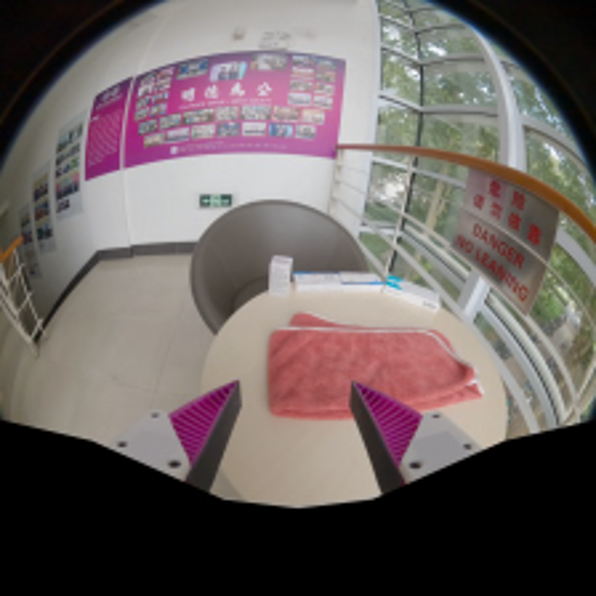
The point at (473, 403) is 0.0 cm above the table.
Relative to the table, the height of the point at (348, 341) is 2.0 cm.
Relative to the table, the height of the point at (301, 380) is 1.8 cm.
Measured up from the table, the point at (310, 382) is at 1.8 cm.
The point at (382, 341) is 2.1 cm above the table.
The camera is 28.8 cm above the table.
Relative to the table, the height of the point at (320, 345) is 1.9 cm.
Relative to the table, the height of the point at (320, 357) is 1.9 cm.
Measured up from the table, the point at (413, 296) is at 1.6 cm.
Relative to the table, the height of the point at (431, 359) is 2.2 cm.
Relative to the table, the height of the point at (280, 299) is 0.0 cm.
